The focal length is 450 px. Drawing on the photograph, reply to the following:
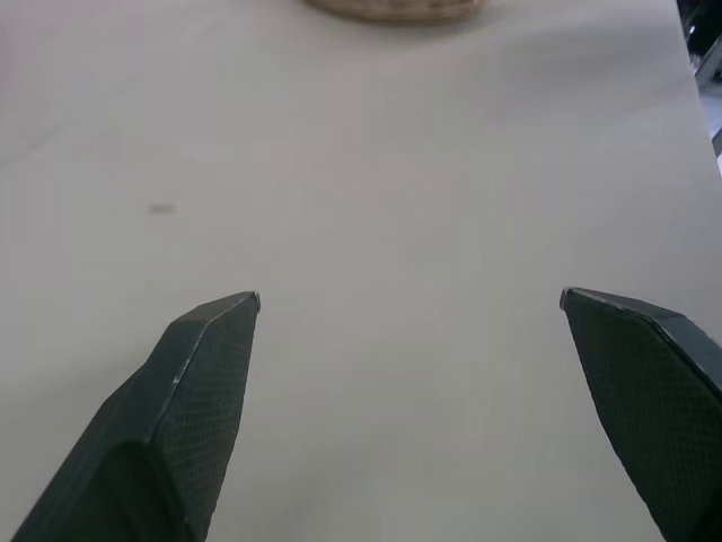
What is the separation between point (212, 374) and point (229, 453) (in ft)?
0.055

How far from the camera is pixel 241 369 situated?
0.088 metres

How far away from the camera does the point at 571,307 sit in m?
0.098

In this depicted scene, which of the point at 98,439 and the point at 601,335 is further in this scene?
the point at 601,335

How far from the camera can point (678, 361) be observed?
0.065 metres

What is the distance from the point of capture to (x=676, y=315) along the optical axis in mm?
74

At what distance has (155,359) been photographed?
2.58 inches

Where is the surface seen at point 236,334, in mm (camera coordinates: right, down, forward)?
(-24, 12, 85)

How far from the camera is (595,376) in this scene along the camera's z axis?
0.287 ft

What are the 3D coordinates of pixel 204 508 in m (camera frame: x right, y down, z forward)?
(-0.024, 0.036, 0.067)

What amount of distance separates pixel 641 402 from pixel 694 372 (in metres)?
0.013

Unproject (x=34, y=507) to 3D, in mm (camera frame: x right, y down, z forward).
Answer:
(-39, 28, 52)

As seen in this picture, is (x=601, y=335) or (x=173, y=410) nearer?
(x=173, y=410)

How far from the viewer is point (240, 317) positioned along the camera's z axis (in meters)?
0.088

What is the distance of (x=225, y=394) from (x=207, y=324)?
1.4 cm

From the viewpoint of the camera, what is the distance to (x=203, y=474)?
0.067 meters

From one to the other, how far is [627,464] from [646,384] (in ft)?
0.053

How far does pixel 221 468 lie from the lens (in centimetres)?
7.5

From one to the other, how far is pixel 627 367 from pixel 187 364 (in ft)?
0.239

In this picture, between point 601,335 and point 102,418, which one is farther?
point 601,335
